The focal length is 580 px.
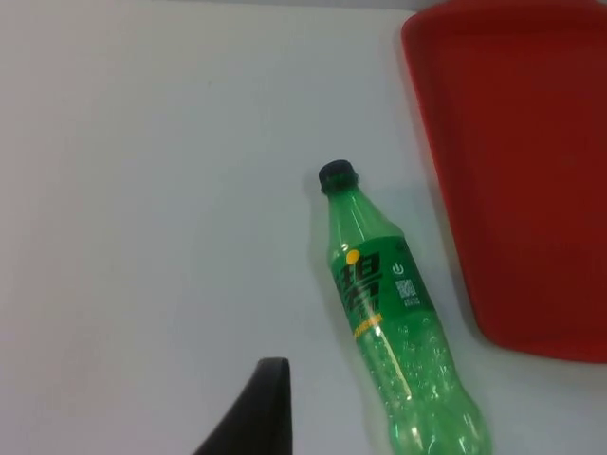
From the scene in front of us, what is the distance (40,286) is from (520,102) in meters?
0.45

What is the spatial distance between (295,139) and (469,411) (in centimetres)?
27.0

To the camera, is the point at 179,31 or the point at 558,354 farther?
the point at 179,31

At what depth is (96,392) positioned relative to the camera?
0.40 metres

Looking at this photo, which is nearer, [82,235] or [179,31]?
[82,235]

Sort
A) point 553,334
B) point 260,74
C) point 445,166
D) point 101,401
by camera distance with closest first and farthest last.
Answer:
point 101,401, point 553,334, point 445,166, point 260,74

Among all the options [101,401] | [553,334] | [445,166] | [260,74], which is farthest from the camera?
[260,74]

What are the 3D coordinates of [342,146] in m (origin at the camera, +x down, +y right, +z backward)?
(-0.082, 0.032, -0.518)

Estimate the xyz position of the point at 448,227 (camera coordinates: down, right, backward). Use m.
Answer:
(-0.009, 0.118, -0.486)

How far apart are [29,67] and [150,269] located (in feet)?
0.78

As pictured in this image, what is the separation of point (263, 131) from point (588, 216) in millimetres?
289

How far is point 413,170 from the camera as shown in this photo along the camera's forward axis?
511mm

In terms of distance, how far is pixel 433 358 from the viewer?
38.0cm

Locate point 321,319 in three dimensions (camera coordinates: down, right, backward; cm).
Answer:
(6.2, 1.1, -43.8)

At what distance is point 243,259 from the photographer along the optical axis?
1.502ft

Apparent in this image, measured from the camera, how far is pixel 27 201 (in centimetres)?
46.7

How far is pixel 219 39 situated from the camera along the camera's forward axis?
0.57 m

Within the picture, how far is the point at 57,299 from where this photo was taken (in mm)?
431

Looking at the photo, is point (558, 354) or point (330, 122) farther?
point (330, 122)

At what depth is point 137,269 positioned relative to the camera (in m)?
0.45

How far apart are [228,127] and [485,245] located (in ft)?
0.80

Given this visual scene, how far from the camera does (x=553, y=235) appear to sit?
0.49m

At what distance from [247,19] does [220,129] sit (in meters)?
0.14
